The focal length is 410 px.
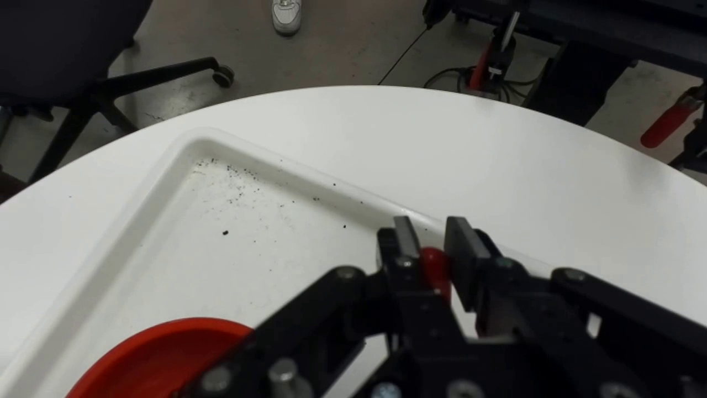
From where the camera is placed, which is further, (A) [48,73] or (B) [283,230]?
(A) [48,73]

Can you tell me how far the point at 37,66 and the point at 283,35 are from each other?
87.1cm

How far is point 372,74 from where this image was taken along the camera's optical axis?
53.98 inches

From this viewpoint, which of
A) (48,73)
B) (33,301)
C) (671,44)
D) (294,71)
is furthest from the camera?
(294,71)

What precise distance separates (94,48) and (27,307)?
62.9 cm

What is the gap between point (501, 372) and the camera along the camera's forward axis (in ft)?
0.277

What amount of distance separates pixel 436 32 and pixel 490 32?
189 mm

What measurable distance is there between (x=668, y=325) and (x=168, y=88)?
148.1 centimetres

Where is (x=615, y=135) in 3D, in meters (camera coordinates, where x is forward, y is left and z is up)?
(1.278, -0.829, 0.200)

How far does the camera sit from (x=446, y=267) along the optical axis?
158mm

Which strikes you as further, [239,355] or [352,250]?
[352,250]

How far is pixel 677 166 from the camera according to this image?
0.407m

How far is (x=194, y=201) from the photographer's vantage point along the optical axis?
35.2 centimetres

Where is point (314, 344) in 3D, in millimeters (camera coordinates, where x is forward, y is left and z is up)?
(94, 9, -34)

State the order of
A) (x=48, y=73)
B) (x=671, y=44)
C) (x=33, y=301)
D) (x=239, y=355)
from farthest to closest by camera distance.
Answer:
(x=48, y=73)
(x=671, y=44)
(x=33, y=301)
(x=239, y=355)

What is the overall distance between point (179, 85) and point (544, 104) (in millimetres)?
1186

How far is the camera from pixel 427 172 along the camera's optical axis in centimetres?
37.1

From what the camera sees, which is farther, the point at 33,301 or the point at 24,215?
the point at 24,215

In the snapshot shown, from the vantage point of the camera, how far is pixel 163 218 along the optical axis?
34.3 cm

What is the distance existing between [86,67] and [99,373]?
28.42 inches

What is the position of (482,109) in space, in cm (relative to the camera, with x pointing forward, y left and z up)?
(40.0, -12.8, 8.9)

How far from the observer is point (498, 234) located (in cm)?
34.5

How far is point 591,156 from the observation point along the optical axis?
37.6cm
